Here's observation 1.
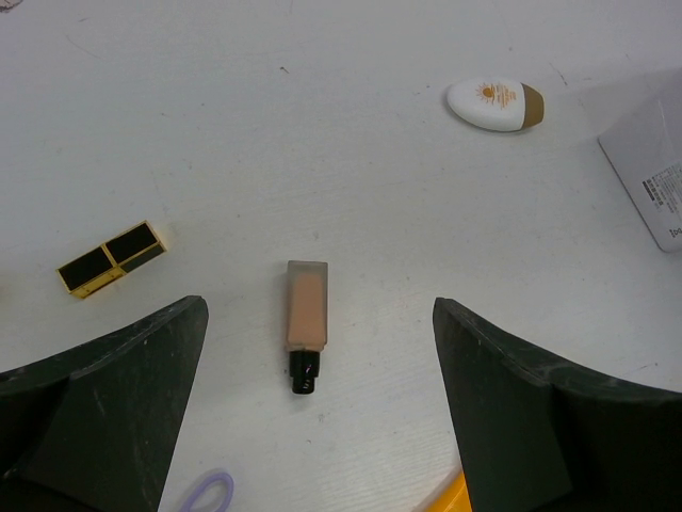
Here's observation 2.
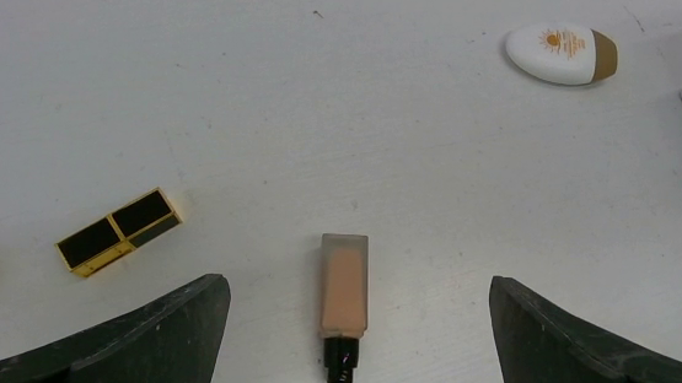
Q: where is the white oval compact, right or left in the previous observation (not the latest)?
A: Right.
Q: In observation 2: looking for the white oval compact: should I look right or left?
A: Right.
